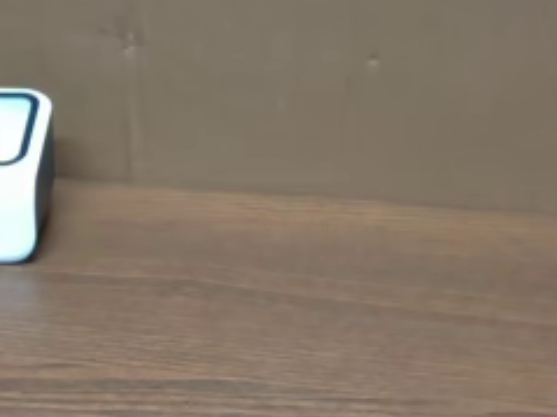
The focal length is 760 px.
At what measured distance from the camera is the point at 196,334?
0.45 m

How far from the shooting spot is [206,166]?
647mm

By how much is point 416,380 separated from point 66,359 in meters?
0.20

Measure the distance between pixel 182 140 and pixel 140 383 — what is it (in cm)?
28.1

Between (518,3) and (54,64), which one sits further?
(54,64)

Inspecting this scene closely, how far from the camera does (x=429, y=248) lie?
570 millimetres

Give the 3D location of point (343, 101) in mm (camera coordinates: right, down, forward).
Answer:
(51, -85, 613)

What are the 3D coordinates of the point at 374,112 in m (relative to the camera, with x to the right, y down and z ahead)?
(0.076, -0.076, 0.615)

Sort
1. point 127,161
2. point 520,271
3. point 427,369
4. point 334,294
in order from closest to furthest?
1. point 427,369
2. point 334,294
3. point 520,271
4. point 127,161

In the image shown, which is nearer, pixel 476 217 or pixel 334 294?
pixel 334 294

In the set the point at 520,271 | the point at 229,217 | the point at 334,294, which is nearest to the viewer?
the point at 334,294

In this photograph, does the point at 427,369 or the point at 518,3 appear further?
the point at 518,3

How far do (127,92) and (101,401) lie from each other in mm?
313

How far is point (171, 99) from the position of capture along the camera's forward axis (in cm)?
62.6

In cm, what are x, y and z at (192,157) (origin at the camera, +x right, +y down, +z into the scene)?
(-7.4, -4.3, 64.5)

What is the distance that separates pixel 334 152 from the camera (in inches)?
24.86

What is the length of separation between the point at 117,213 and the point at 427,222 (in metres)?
0.25

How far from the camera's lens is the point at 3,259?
1.686 ft

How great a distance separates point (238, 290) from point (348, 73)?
0.21 meters

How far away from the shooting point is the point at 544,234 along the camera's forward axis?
1.973ft

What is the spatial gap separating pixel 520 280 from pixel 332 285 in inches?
5.19

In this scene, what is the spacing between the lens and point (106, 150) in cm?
65.0

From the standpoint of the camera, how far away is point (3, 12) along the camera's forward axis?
2.002 feet
